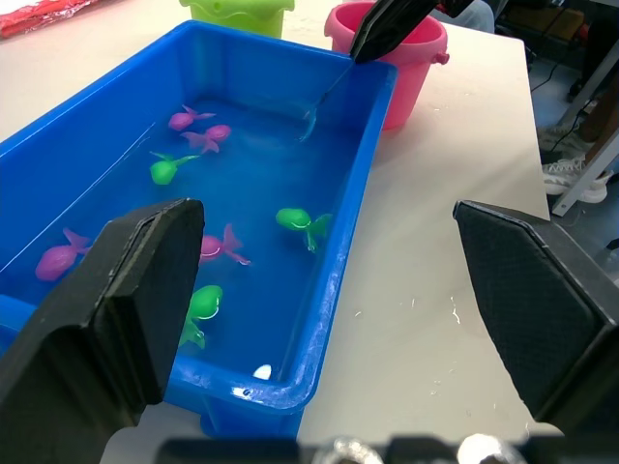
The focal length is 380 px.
> what is distance of pixel (x=399, y=364) to the camera
Round it.
22 centimeters
> Checking: how far is pixel (x=165, y=66) from my camera right now? Round it.
31 centimeters
> Say the depth of pixel (x=186, y=117). Round it.
33 centimeters
> Which is closest to the camera between pixel (x=512, y=135) and pixel (x=265, y=312)?
Pixel (x=265, y=312)
> I'm wondering how far pixel (x=186, y=117) is from pixel (x=420, y=86). Round it.
21 centimeters
